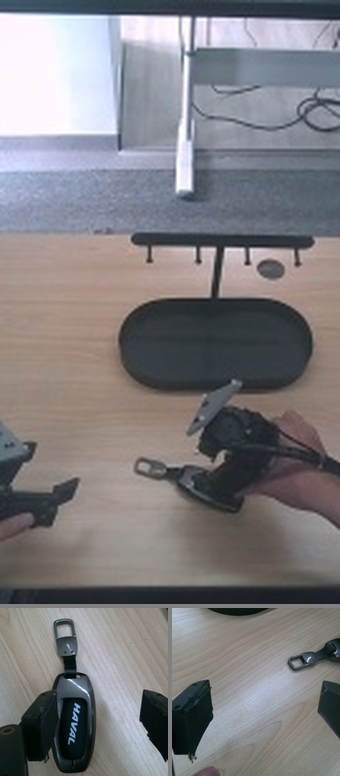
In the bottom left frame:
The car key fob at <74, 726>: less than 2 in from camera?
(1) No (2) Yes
1
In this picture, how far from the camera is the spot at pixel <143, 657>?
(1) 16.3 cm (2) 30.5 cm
1
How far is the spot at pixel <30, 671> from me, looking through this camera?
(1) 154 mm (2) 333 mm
1
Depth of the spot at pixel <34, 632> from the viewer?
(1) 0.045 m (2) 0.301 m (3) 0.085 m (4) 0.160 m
4
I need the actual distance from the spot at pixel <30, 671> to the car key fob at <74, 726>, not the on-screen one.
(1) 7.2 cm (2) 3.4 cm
1
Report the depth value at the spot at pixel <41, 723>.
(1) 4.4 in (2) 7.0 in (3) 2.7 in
3
